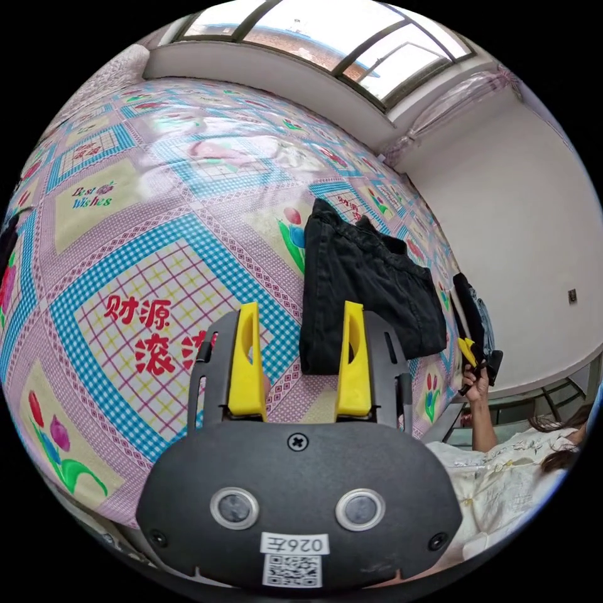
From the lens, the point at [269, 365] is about 0.23 m away.
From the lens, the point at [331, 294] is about 0.27 m away.
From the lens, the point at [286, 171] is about 0.40 m away.
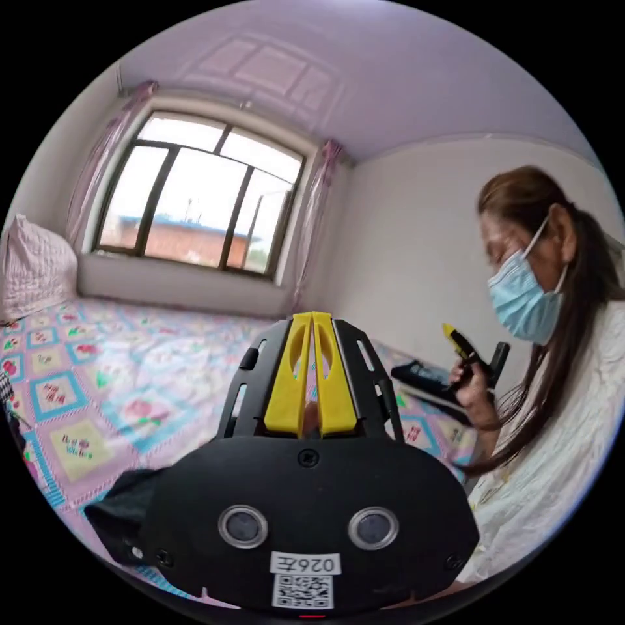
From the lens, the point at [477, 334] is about 1.08 m away.
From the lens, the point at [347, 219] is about 2.11 m away.
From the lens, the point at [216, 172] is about 1.49 m away.
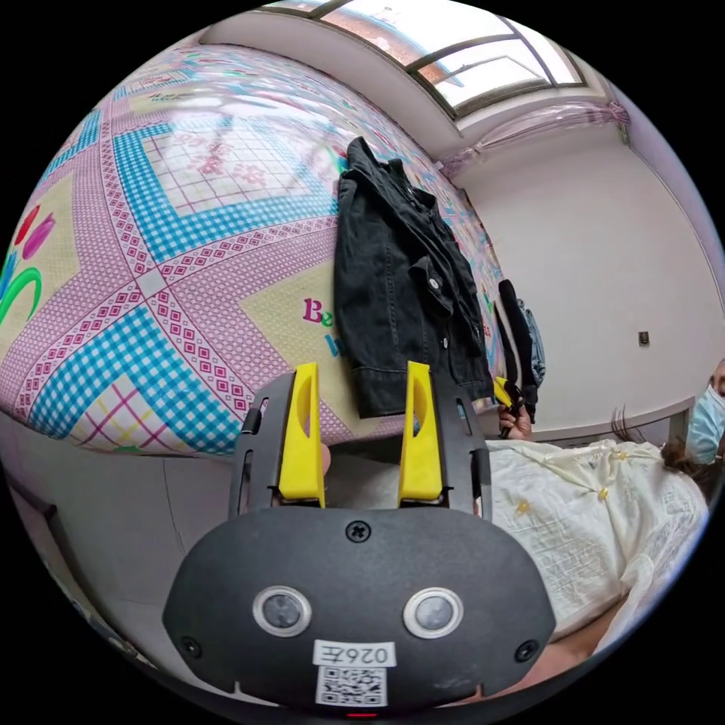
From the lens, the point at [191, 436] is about 0.11 m away.
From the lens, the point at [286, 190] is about 0.19 m away.
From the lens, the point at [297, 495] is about 0.06 m away.
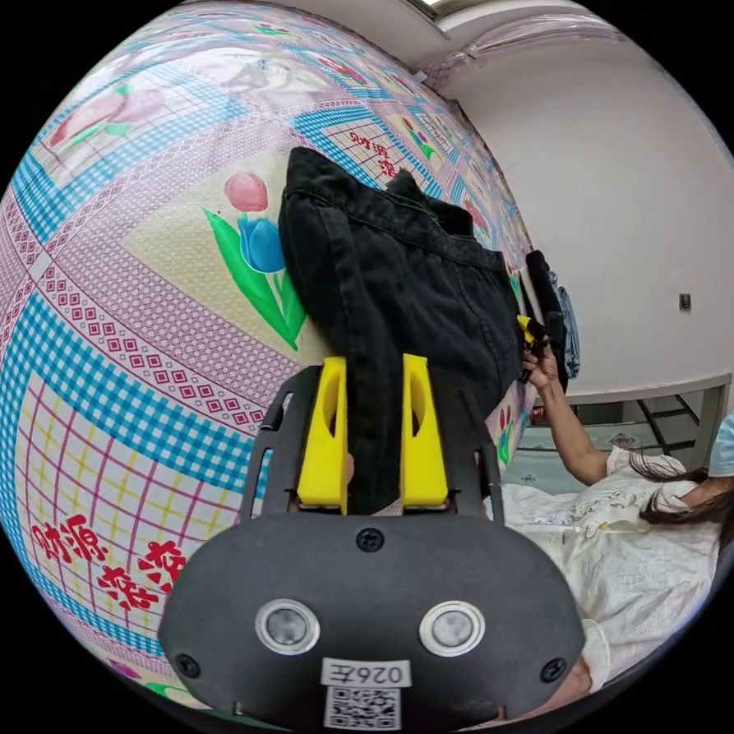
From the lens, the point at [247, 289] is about 0.16 m away.
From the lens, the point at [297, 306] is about 0.19 m away.
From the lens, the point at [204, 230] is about 0.14 m away.
